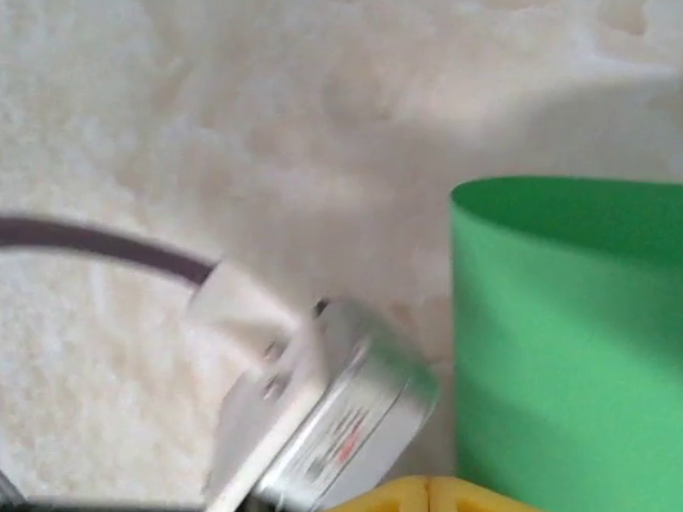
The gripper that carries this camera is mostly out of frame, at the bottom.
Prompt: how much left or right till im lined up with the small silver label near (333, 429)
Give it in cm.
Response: left: 2.0 cm

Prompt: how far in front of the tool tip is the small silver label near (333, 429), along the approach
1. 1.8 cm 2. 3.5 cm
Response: 2

